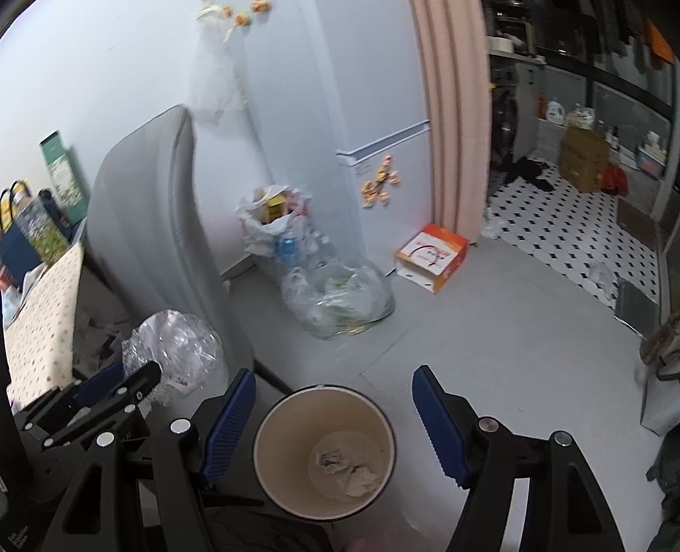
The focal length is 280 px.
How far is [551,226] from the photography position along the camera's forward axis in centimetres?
124.7

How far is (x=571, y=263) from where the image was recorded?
103.6 centimetres

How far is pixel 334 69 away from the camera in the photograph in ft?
1.900

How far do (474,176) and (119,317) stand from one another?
1579 millimetres

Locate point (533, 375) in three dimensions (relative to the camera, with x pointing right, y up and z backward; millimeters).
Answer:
(668, -324, -752)

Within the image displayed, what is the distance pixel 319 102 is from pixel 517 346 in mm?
1025

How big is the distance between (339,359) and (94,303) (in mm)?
1052

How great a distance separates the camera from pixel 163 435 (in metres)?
0.062

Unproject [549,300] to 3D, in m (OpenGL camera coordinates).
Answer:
(0.877, -0.084, -0.933)

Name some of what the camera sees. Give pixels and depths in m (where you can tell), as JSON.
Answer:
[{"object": "grey floor", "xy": [492, 340], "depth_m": 0.883}, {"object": "round beige bin", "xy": [266, 422], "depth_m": 0.432}, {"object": "white fridge", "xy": [369, 98], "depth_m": 0.698}, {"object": "large clear trash bag", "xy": [337, 294]}, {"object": "pink curtain", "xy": [451, 98], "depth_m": 0.787}]

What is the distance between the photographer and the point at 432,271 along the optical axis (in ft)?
3.364

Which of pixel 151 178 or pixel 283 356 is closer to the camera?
pixel 151 178

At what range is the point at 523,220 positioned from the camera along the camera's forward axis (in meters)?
1.313

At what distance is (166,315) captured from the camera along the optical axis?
0.664ft

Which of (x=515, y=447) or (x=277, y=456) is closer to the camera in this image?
(x=515, y=447)

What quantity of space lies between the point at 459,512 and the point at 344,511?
0.471 m

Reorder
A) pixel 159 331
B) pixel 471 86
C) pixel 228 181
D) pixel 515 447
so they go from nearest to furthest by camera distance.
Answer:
pixel 515 447, pixel 159 331, pixel 471 86, pixel 228 181

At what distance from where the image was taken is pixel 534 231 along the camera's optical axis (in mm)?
1235
